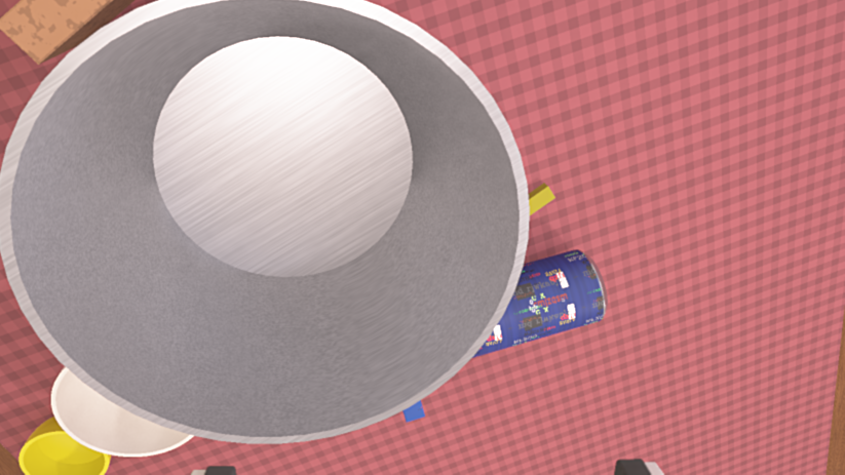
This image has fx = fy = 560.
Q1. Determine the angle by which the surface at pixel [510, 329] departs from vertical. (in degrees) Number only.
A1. 85

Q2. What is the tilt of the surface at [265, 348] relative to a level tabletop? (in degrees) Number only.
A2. 75

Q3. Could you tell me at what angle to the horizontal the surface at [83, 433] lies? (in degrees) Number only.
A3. 86

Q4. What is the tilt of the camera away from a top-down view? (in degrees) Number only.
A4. 30

